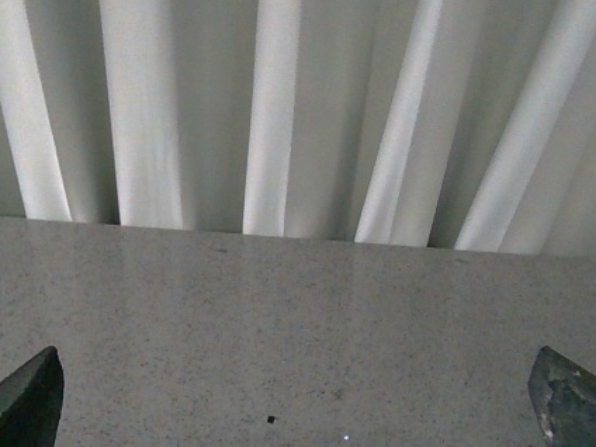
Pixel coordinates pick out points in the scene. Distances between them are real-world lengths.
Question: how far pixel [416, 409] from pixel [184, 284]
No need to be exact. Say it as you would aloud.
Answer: twenty-six centimetres

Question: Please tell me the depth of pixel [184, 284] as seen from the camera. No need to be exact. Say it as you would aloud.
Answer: fifty-eight centimetres

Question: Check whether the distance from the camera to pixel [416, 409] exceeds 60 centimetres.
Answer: no

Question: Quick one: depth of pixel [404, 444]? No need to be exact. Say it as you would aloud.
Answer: forty-two centimetres

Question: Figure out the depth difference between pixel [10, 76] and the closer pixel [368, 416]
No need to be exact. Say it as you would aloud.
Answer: twelve centimetres

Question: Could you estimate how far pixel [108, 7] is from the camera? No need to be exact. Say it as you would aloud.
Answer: fifty-three centimetres

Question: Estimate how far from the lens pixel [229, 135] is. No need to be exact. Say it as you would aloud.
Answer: sixty-three centimetres

